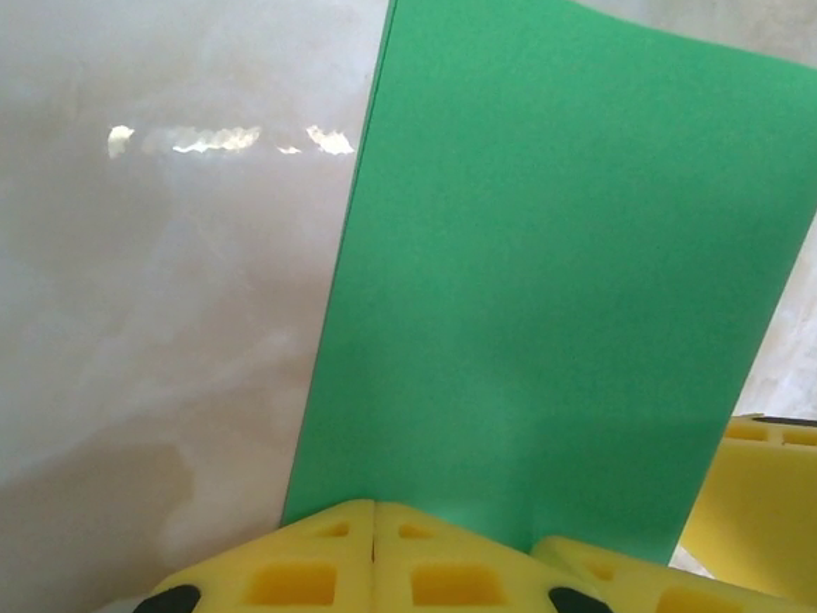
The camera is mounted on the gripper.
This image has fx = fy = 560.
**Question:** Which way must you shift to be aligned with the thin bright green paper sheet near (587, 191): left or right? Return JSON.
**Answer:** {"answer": "right"}

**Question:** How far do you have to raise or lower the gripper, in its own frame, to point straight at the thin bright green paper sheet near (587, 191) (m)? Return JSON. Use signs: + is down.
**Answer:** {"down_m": -0.053}

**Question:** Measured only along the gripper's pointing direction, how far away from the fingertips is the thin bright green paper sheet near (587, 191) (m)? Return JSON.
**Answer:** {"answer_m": 0.017}

